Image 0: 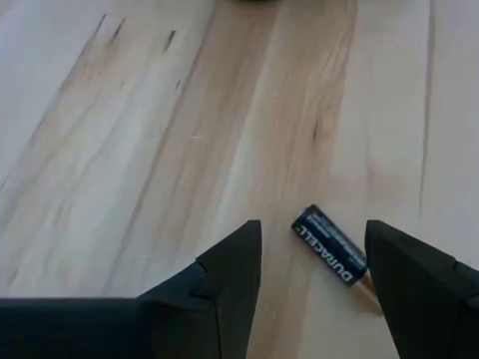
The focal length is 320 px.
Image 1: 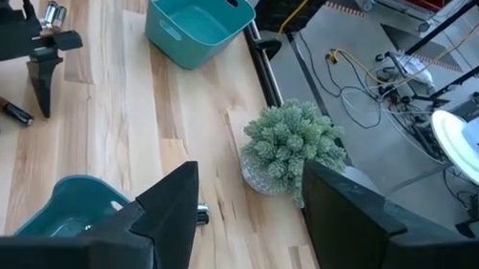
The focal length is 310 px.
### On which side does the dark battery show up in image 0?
right

